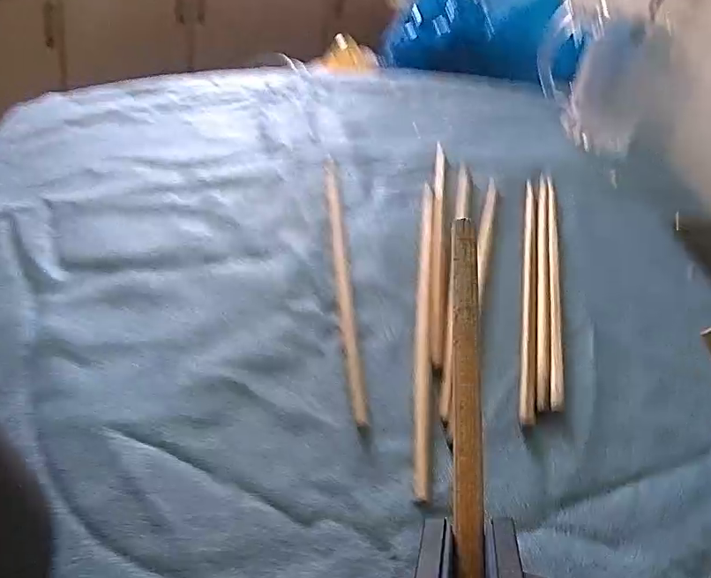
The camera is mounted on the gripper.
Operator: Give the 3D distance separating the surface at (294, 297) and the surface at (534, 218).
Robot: 19.3 centimeters
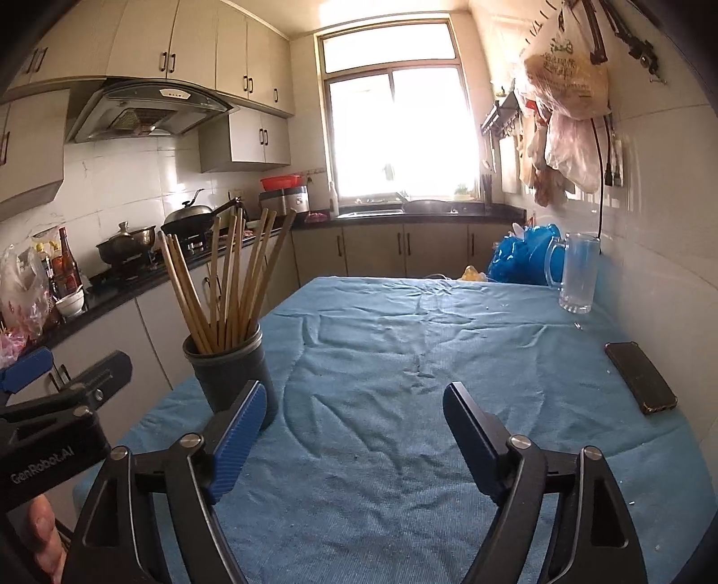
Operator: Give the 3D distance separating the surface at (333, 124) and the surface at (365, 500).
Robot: 240.8 centimeters
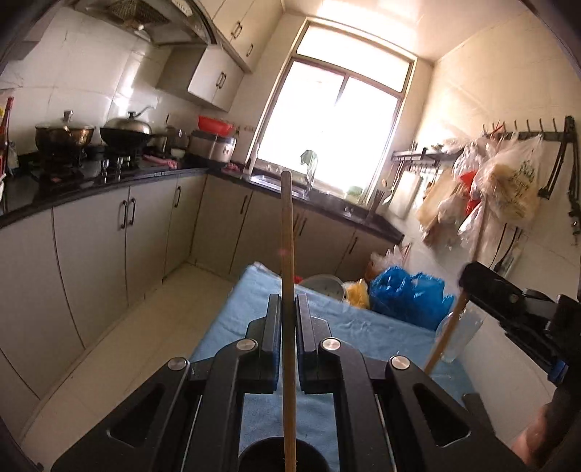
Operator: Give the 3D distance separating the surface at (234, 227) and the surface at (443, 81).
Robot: 213.4 centimeters
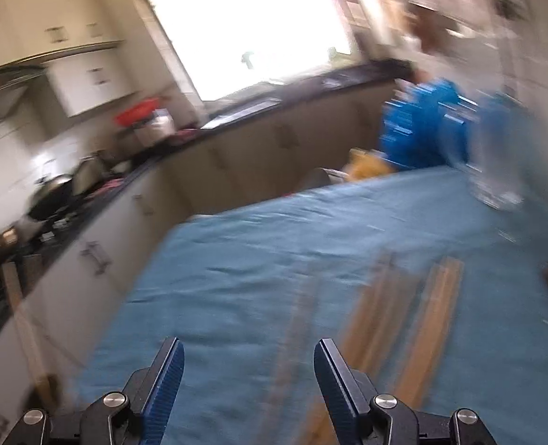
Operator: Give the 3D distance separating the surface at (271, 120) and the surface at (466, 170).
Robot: 112.7 centimeters
